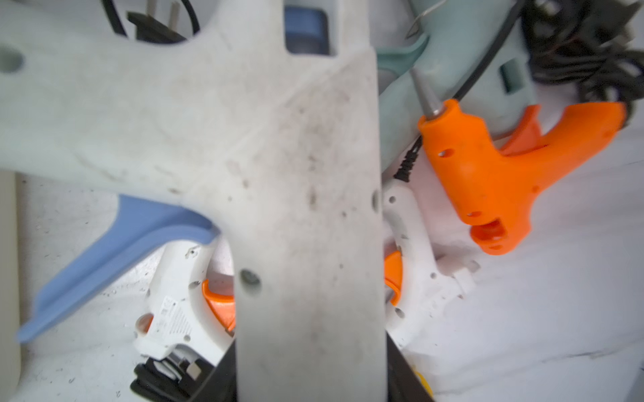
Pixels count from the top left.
Which lies at the greater depth: pixel (469, 284) or pixel (495, 153)?

Pixel (469, 284)

distance from pixel (566, 154) to the orange gun at (488, 167)?

Approx. 5.8 centimeters

For pixel (566, 154) and pixel (254, 160), how much farther from the camera is the first?

Approx. 8.4 centimeters

Report the depth value at pixel (481, 163).

Approx. 11.9 centimeters

What's the camera depth reading for the orange gun at (488, 167)?

Approx. 12.1 centimeters

Work out how far pixel (469, 284) is from pixel (481, 163).

Approx. 9.5 centimeters

Camera distance of pixel (408, 51)?

Approx. 13.8 centimeters

